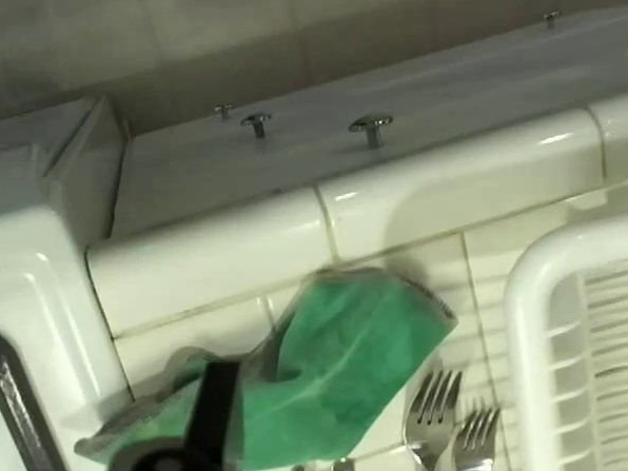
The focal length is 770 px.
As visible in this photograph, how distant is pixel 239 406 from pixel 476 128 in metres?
0.335

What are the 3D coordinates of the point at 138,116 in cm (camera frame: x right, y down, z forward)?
(-29.8, -20.1, 133.0)

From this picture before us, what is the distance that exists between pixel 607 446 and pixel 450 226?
17.1 cm

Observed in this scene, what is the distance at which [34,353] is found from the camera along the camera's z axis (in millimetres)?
381

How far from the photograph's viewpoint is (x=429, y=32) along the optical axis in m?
1.386

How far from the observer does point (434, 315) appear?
412 millimetres

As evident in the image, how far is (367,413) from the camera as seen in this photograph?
401mm

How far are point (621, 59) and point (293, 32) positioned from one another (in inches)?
32.08

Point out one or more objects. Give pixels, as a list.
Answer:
- counter (495, 354)

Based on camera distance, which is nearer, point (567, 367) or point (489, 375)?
point (567, 367)

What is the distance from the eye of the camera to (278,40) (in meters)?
1.342

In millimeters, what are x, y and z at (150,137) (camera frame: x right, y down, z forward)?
(-243, -144, 1159)

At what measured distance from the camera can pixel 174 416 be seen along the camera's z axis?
357 mm

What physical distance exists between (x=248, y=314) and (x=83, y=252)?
0.292 ft

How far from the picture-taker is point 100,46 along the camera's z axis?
1.297 metres

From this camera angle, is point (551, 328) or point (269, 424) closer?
point (551, 328)

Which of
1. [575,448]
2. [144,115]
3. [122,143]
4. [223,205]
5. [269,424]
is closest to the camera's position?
[575,448]

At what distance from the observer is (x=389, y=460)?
0.435 metres
